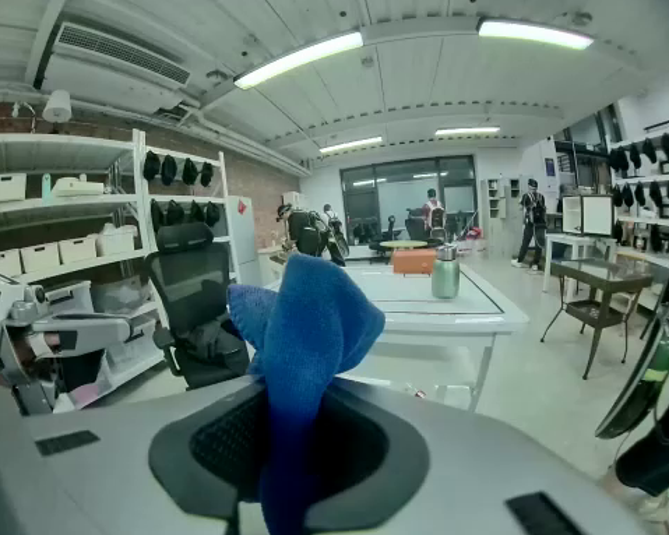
- depth reading for point (387, 152): 4.9 meters.
- depth order point (138, 158) vs point (190, 140) - farther: Point (190, 140).
- Euclidean distance point (138, 158) to point (208, 235): 0.9 meters.
- Euclidean point (224, 280)–point (387, 152): 5.1 meters.
